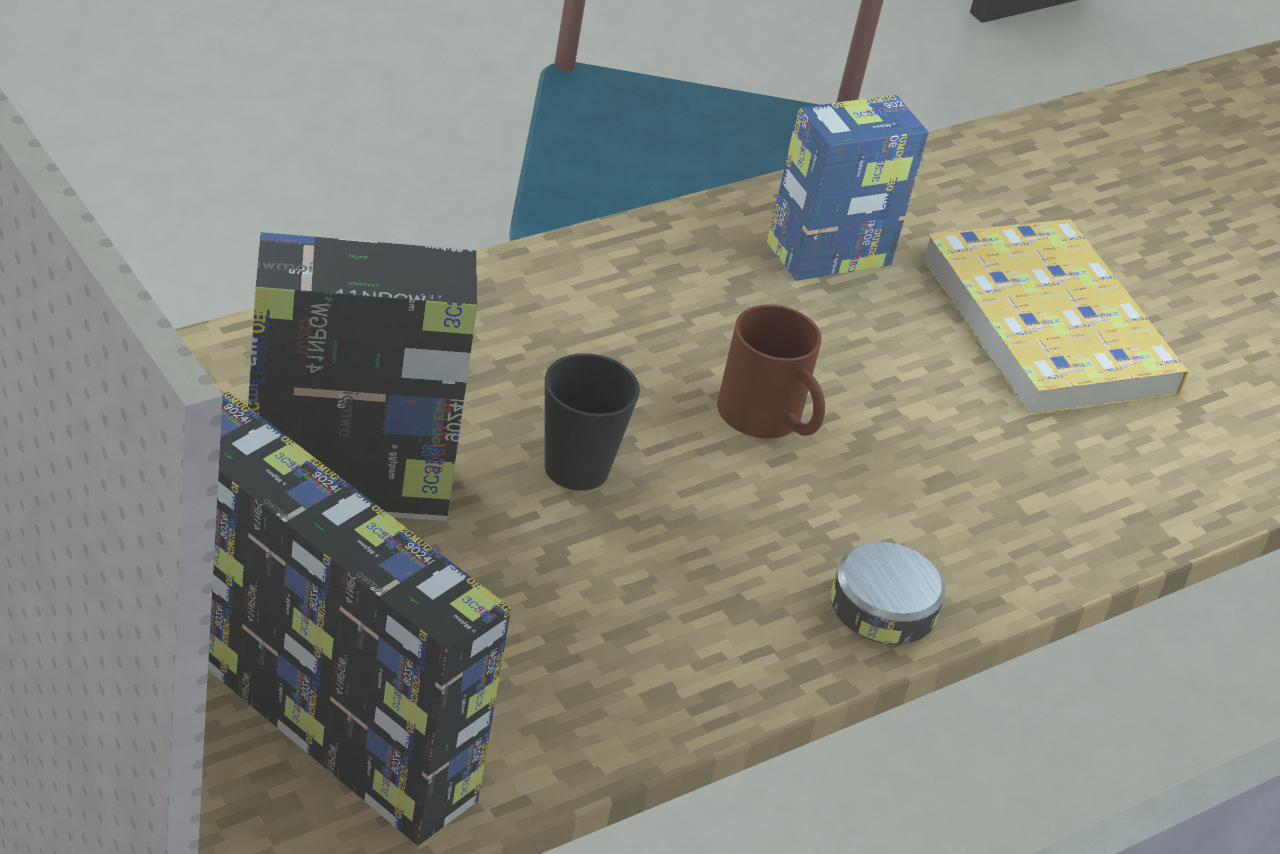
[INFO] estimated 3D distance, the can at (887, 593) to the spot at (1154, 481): 1.1 feet
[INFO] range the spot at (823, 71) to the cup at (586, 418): 7.9 feet
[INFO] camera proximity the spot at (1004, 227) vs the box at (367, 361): the box at (367, 361)
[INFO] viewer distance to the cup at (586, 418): 6.1 feet
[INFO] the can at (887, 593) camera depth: 6.0 feet
